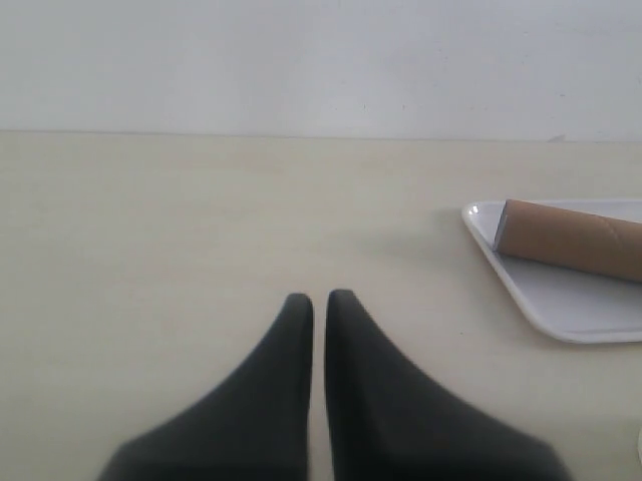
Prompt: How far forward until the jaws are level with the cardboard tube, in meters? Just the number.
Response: 0.274

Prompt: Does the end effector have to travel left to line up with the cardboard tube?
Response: no

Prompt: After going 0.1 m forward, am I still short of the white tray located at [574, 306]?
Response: yes

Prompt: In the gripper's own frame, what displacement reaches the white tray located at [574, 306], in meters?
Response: right 0.201, down 0.132, forward 0.245

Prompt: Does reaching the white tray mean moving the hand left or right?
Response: right

